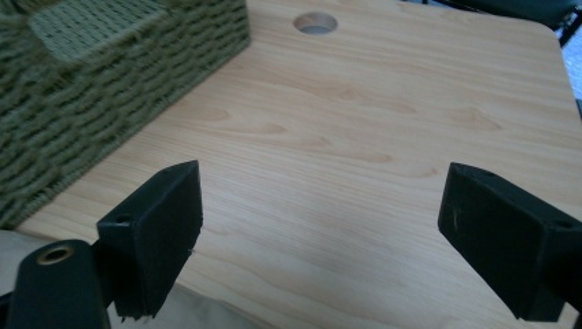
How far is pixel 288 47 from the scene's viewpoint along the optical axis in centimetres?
30.6

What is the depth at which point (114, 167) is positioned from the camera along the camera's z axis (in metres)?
0.217

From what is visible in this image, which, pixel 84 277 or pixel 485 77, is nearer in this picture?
pixel 84 277

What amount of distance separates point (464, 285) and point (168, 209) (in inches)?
6.65

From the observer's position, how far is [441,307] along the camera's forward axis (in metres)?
0.160

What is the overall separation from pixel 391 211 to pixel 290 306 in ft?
0.287

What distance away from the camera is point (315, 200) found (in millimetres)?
200

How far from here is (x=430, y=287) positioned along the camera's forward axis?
167 millimetres

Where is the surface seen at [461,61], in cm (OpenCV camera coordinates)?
(16.9, -10.2, 29.0)

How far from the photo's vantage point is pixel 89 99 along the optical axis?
0.195 meters

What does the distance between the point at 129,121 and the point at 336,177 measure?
0.162m

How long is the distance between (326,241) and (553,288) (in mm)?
125

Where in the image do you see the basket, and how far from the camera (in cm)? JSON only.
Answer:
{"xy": [103, 82], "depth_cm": 19.8}

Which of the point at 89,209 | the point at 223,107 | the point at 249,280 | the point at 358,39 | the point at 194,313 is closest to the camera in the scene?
the point at 194,313

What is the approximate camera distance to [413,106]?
0.249 meters

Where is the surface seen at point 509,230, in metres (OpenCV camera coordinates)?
(0.052, 0.016, 0.070)

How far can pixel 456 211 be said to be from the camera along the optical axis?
0.287ft

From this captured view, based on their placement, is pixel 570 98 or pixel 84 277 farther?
pixel 570 98
